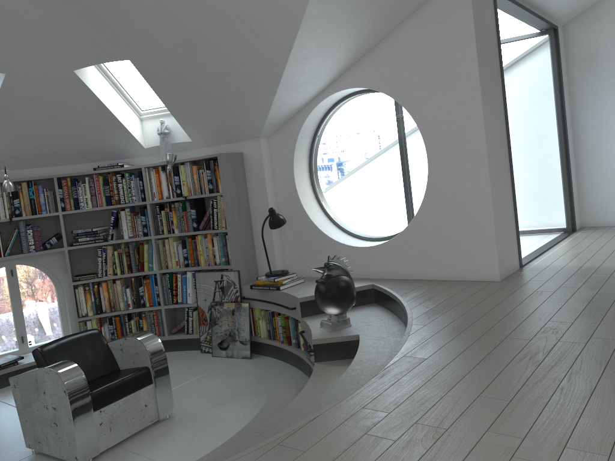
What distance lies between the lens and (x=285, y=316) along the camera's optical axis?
495cm

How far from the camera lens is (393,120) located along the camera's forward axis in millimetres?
35476

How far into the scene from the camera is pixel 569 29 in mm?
6390

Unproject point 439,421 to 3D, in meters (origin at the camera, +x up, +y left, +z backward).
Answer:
(-0.79, -0.51, -2.04)

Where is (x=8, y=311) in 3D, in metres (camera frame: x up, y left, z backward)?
(-5.14, 15.81, -28.11)

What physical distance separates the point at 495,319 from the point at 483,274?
1111 mm

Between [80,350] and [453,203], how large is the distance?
10.3 ft

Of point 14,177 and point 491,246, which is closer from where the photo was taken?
point 491,246

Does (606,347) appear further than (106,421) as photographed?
No

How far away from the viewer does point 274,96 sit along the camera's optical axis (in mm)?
4693

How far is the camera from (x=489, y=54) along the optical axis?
434 cm

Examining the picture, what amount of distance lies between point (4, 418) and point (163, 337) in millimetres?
1692

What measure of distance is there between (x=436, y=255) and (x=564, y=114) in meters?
2.96

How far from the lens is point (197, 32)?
414cm

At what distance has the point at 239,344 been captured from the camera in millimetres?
5302

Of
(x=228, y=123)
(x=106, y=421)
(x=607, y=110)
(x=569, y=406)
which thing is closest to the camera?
(x=569, y=406)

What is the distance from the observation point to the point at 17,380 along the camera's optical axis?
3.73 metres

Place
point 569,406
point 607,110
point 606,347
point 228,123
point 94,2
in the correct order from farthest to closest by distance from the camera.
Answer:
point 607,110
point 228,123
point 94,2
point 606,347
point 569,406

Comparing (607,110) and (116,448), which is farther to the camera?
(607,110)

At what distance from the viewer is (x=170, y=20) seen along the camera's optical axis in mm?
4085

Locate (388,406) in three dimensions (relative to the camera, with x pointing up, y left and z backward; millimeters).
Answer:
(-802, -338, -2229)

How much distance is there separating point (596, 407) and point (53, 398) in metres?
3.17

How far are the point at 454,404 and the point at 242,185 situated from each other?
3.80m
